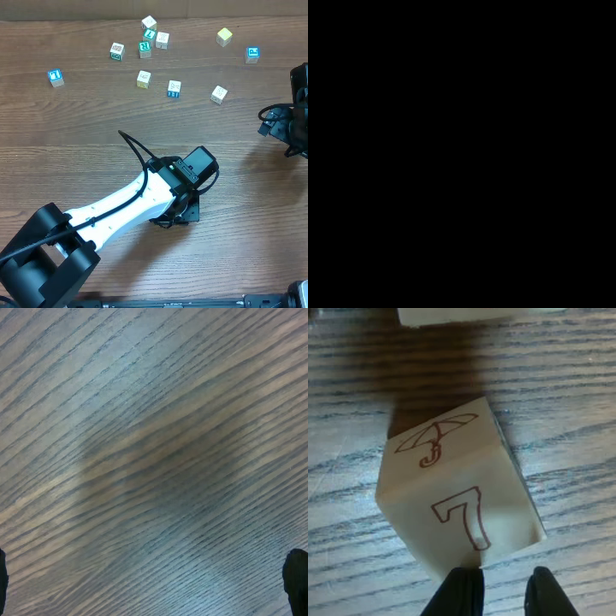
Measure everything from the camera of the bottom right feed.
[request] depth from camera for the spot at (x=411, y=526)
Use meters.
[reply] The camera is 0.089 meters from the spot at (x=411, y=526).
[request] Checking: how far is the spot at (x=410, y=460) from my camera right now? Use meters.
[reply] Around 0.094 meters.
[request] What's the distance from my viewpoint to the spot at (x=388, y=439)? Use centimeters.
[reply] 11.1 centimeters, roughly.
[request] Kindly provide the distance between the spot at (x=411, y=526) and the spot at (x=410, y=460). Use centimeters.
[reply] About 1.6 centimeters.
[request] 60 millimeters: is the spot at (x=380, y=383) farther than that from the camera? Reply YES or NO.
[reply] YES
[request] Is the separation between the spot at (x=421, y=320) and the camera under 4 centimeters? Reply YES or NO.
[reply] NO
